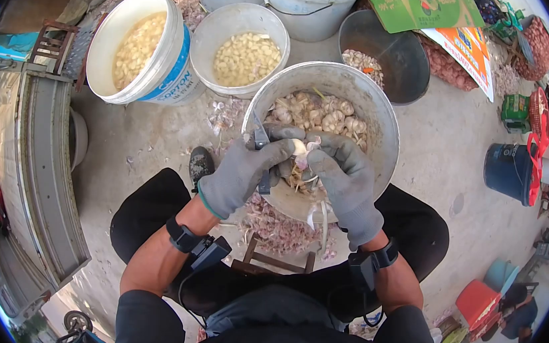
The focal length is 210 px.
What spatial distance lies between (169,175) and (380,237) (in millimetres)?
503

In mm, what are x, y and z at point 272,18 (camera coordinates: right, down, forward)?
(-5, -400, 425)

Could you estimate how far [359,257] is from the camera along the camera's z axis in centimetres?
24.5

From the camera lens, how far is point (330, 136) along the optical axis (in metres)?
0.26

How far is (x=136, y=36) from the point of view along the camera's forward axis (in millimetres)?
408

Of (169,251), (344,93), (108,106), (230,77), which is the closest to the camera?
(169,251)

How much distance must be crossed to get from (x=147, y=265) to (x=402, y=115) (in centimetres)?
89.3

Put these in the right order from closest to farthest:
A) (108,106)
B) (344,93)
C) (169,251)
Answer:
(169,251)
(344,93)
(108,106)

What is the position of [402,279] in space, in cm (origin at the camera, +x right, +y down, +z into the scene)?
(21.0, 17.9, 25.3)

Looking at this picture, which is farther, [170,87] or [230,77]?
[230,77]

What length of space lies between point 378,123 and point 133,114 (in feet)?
3.00

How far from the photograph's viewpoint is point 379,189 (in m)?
0.38

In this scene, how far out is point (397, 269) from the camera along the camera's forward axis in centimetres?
25.6

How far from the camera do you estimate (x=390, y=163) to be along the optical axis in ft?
1.21

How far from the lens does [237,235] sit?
78.8cm

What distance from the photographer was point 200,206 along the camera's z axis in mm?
259

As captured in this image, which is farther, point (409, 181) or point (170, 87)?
point (409, 181)

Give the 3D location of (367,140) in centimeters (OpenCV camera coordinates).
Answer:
(24.2, -7.7, 48.6)

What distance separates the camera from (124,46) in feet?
1.38

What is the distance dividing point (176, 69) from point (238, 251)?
697mm

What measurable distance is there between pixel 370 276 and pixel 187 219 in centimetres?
27.0

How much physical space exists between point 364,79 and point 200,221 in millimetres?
373
